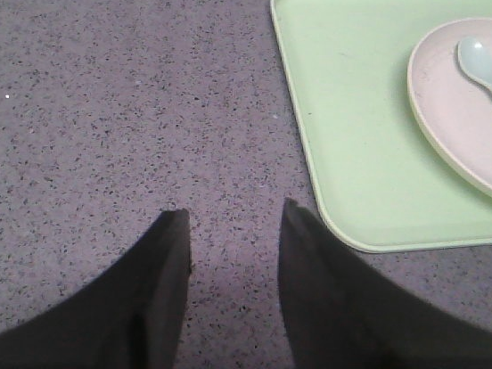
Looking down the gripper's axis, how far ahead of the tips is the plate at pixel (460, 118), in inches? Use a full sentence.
The remaining forward travel before the fingers are even with the plate at pixel (460, 118) is 9.4 in.
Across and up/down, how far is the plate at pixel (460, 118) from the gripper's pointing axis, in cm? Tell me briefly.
Go 18.5 cm to the right and 3.9 cm down.
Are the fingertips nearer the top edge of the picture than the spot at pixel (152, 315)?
Yes.
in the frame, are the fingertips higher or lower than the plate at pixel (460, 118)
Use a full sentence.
In the frame, the fingertips appear lower than the plate at pixel (460, 118).
